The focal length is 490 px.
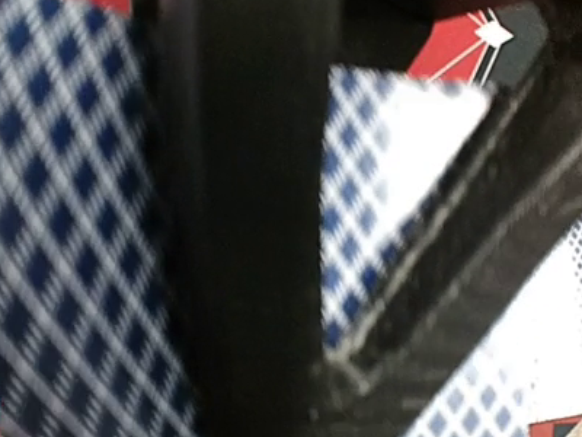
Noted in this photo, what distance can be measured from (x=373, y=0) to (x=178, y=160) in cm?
7.8

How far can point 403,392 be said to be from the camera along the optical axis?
1.80 inches

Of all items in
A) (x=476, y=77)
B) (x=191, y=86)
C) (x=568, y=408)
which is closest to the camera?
(x=191, y=86)

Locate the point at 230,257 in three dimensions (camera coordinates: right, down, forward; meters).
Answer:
(-0.004, 0.003, 0.036)

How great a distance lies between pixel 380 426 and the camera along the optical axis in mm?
47

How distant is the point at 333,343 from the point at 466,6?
2.87 inches

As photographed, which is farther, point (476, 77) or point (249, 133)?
point (476, 77)

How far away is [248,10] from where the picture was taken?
0.029 m

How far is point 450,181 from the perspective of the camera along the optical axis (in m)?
0.048

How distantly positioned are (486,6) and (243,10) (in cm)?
7.3

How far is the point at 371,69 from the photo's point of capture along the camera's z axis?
0.317 feet

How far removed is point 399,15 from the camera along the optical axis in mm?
98

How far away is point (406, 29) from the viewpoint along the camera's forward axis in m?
0.100

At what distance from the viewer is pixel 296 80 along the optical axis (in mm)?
31

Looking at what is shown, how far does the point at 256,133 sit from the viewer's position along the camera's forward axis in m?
0.033

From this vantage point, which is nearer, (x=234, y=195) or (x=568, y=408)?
(x=234, y=195)

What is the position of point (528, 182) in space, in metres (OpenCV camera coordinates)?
(0.022, -0.003, 0.042)

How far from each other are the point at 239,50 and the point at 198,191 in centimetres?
1.0

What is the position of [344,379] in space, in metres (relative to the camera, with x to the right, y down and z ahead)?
(0.005, 0.016, 0.046)

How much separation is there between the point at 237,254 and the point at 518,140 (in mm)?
30

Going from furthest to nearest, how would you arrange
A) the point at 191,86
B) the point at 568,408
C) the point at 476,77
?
the point at 476,77, the point at 568,408, the point at 191,86
